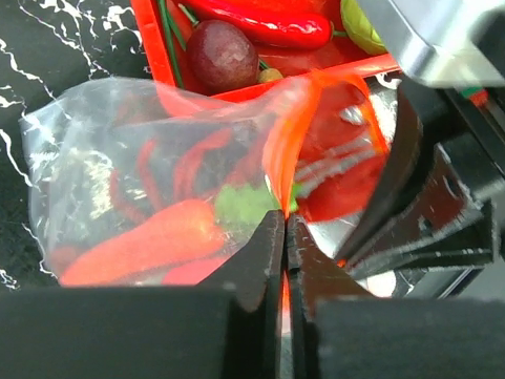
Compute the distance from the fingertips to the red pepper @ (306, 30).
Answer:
~10.3 in.
